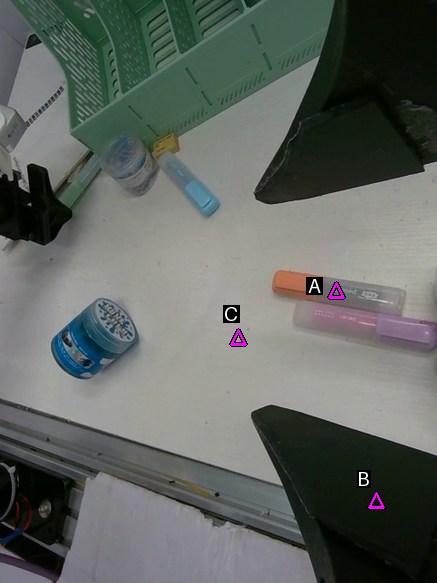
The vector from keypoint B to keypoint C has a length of eleven inches.
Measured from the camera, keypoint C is fourteen inches away.
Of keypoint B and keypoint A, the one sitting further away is keypoint A.
